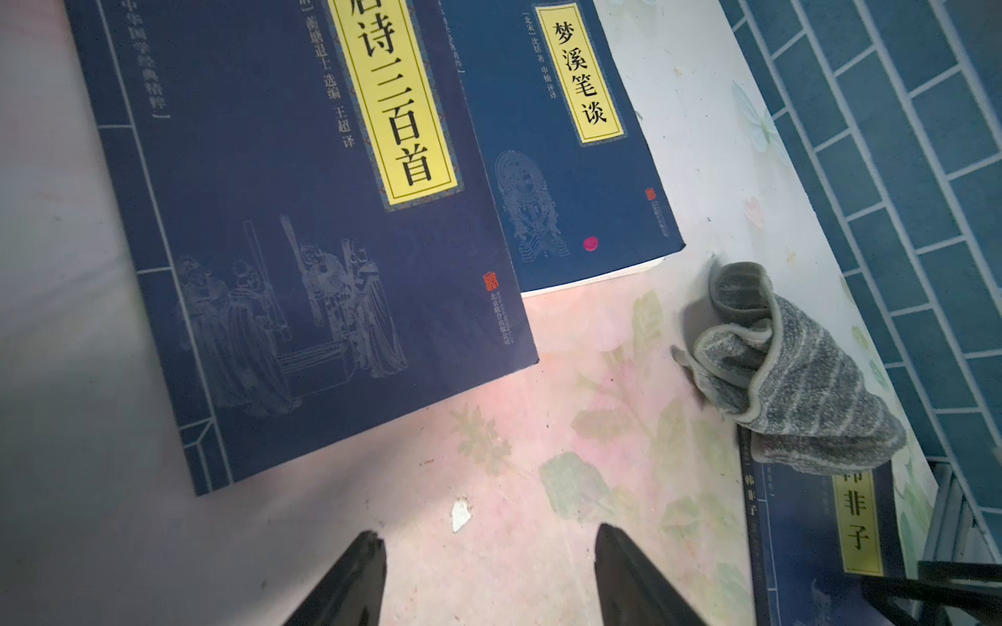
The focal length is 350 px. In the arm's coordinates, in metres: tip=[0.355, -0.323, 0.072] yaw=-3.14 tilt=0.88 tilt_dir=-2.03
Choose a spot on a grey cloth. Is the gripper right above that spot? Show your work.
Grey cloth: at (787, 368)
Spot straight below the gripper: (426, 505)
Offset right in the picture ≈ 0.213 m
Offset up in the picture ≈ 0.064 m
Picture right, in the arm's axes = (cos(yaw), sin(yaw)) = (cos(-3.14), sin(-3.14)) = (-1.000, -0.002)
Picture up, in the arm's axes = (-sin(yaw), cos(yaw)) = (0.002, -1.000)
Move = offset right × picture right + offset up × picture up = 0.213 × (-1.000, -0.002) + 0.064 × (0.002, -1.000) = (-0.213, -0.064) m
New position = tip + move = (0.355, -0.323) + (-0.213, -0.064) = (0.142, -0.387) m
Distance to move = √((-0.213)² + (-0.064)²) = 0.222 m
Lined up (within 0.02 m)? 0.222 ≥ 0.02, so no
